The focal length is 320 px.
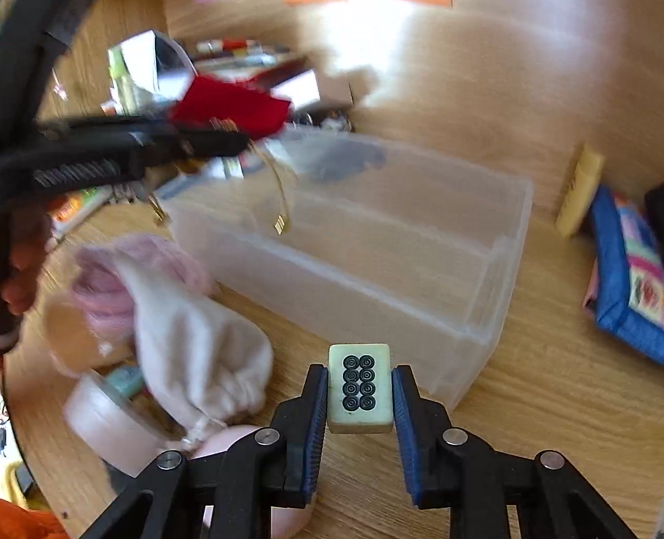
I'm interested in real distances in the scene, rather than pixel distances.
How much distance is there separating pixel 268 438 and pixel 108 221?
41.8 cm

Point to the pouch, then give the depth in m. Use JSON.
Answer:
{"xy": [228, 105], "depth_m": 0.183}

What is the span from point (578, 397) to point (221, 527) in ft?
0.741

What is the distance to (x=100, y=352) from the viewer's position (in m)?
0.145

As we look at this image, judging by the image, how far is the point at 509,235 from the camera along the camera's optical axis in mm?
238

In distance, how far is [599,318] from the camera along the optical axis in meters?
0.163

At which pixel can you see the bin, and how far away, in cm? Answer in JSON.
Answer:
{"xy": [413, 264], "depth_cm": 25.9}

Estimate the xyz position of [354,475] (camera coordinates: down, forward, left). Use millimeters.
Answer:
(110, 147, -11)

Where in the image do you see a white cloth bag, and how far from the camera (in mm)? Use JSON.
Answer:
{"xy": [196, 347], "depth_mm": 136}

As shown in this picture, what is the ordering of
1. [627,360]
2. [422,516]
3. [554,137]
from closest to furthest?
1. [422,516]
2. [627,360]
3. [554,137]

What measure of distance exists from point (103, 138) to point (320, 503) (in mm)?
198

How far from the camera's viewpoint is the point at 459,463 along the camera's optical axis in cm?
6.1

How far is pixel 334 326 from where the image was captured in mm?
190

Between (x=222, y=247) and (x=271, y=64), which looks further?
(x=271, y=64)

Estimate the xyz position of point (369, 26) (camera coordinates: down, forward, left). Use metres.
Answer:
(-0.281, 0.292, -0.036)

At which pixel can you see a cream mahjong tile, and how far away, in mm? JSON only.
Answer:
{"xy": [359, 385], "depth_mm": 114}

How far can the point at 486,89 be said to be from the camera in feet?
0.905

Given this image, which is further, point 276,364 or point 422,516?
point 276,364

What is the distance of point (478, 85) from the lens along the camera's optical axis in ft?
0.910

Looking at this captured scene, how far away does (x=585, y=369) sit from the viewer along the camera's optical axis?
0.569 ft

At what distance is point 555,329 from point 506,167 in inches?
7.95
